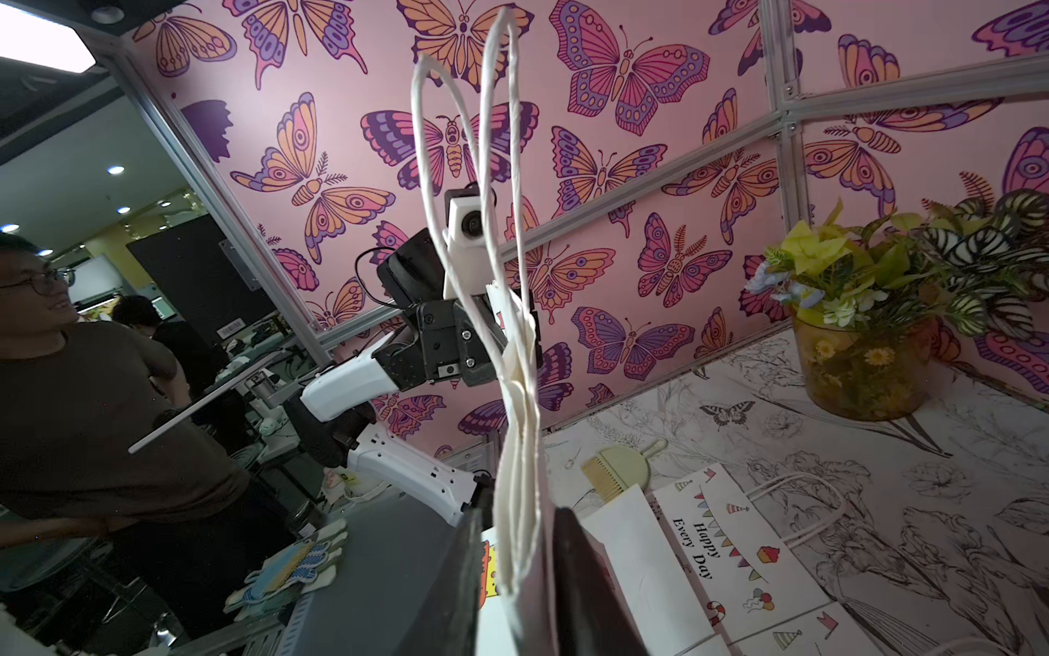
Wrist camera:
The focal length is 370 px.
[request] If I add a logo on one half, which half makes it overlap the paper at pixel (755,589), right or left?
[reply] Right.
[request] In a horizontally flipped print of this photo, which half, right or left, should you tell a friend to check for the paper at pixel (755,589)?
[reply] Left.
